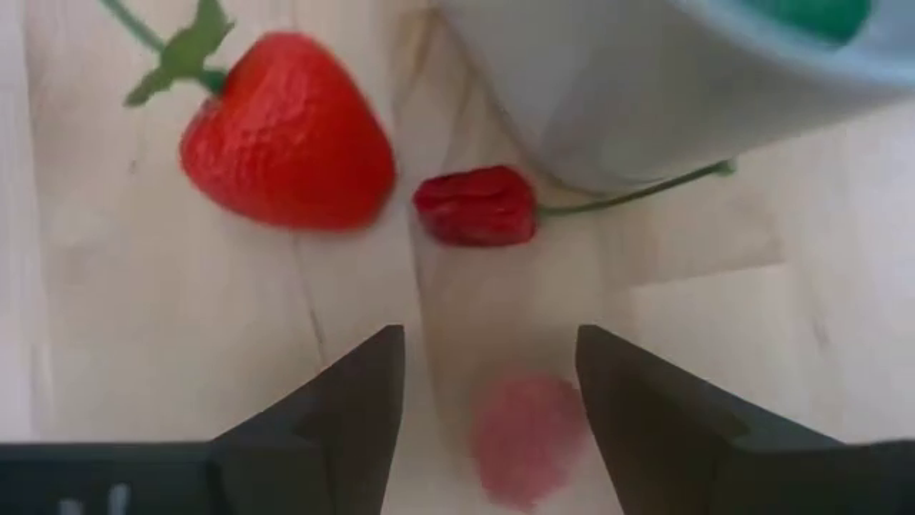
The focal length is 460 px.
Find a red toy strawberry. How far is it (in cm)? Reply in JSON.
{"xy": [288, 156], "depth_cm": 8.7}
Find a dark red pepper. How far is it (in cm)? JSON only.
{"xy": [475, 205], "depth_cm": 10.5}
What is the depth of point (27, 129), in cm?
12.0
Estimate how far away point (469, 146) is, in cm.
11.9
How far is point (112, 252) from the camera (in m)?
0.118
